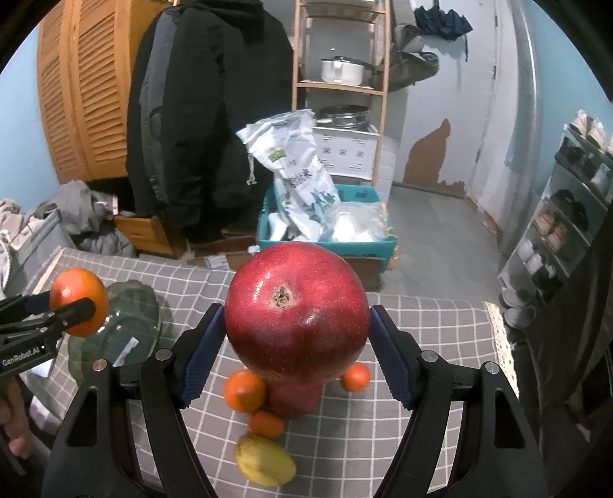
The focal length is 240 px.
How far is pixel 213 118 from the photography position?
0.520 m

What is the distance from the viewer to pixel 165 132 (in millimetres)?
492

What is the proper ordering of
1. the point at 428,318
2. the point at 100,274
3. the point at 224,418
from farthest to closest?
the point at 100,274, the point at 428,318, the point at 224,418

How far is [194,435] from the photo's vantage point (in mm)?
224

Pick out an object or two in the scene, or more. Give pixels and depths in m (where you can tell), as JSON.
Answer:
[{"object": "yellow fruit", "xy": [264, 463]}, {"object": "big red apple", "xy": [297, 318], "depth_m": 0.087}, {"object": "plate", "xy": [130, 329], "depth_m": 0.349}, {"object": "orange", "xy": [79, 283]}]

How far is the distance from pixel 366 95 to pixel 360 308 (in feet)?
3.457

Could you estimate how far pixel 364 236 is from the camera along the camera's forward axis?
1.943ft

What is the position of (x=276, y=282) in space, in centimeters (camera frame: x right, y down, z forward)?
(-0.8, 1.4, 9.4)

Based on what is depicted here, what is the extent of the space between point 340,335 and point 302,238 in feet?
1.739

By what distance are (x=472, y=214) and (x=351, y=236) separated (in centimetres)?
140.4

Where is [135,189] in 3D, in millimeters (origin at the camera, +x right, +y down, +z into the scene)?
(-534, -193, 637)

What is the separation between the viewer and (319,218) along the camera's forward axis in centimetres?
62.2

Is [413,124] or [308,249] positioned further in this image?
[413,124]

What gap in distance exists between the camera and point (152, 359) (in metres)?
0.066

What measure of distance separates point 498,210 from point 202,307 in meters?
1.816

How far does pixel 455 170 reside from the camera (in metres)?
1.410

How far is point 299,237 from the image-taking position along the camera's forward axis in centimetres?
62.6

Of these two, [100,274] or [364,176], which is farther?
[364,176]
